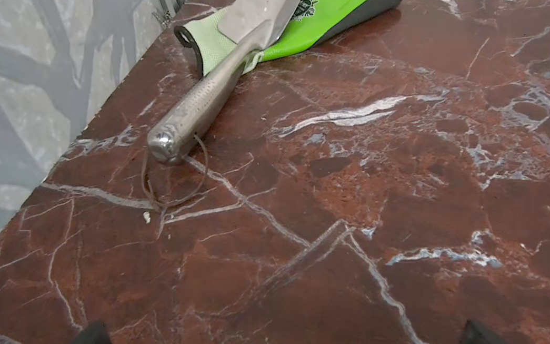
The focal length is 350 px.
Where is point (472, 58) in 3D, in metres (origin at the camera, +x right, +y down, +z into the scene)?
(0.161, -0.087, 0.277)

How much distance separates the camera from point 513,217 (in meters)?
0.19

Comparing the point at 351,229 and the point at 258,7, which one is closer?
the point at 351,229

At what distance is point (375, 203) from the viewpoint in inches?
8.32

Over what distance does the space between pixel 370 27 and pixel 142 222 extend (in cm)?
25.5

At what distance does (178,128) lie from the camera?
23.8cm

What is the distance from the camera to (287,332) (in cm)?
17.7

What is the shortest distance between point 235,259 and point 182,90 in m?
0.17

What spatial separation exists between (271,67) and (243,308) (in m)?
0.20

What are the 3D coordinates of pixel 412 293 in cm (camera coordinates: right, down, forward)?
(6.8, 5.5, 17.8)

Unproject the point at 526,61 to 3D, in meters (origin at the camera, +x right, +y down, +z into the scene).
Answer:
(0.197, -0.081, 0.265)

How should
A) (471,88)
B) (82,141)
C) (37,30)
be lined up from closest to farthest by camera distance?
1. (471,88)
2. (82,141)
3. (37,30)

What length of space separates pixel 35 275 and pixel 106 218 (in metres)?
0.05

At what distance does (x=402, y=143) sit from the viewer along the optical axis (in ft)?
0.78

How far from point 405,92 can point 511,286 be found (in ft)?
0.47

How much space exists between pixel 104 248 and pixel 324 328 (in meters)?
0.14

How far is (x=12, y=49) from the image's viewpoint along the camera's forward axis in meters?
0.30

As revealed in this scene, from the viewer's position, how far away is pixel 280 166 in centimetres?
24.0

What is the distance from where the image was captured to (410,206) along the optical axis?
206mm

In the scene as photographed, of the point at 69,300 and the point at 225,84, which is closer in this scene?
the point at 69,300

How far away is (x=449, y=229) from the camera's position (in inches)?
7.65

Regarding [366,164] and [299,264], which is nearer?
[299,264]

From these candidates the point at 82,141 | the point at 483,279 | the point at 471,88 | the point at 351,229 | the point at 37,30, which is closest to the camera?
the point at 483,279
